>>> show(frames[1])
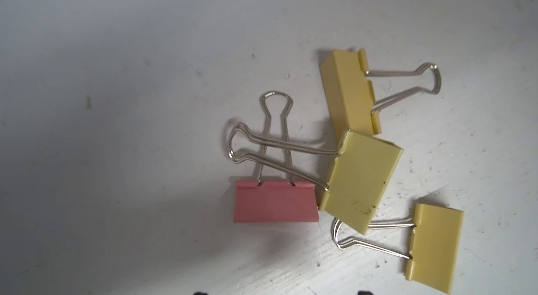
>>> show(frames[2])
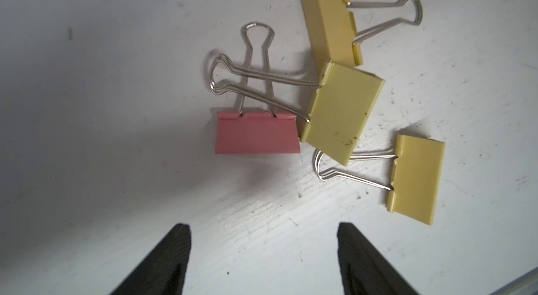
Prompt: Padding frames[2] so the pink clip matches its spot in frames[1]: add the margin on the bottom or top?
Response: top

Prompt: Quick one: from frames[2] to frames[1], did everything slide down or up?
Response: down

